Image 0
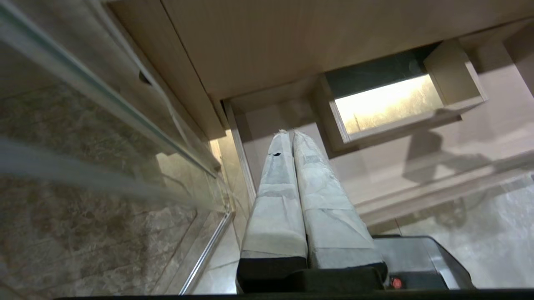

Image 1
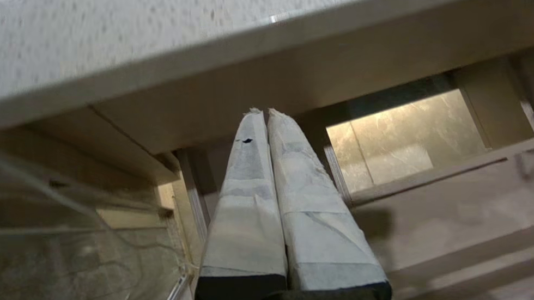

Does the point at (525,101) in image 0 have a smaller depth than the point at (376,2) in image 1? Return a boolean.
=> false
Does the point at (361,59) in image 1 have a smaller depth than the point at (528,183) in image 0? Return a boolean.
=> true
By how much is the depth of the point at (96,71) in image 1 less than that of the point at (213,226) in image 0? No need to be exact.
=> 0.78 metres
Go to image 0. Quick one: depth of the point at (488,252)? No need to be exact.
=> 0.94 metres
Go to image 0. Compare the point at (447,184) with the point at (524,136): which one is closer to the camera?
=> the point at (447,184)
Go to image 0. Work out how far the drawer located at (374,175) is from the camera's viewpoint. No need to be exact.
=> 0.77 metres
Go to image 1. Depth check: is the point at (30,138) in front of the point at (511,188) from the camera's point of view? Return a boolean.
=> true
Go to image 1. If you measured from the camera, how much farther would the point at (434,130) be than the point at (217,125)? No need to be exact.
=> 0.38 metres
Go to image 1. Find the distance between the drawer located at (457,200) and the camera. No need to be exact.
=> 0.77 metres
